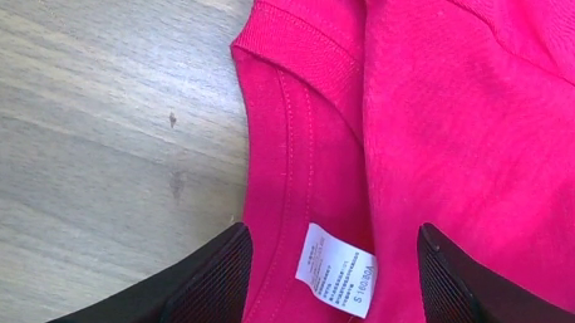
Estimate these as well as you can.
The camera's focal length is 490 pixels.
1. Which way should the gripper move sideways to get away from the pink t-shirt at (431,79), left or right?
Left
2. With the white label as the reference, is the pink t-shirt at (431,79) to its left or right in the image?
Right
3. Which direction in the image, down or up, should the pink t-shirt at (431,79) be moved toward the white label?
Down
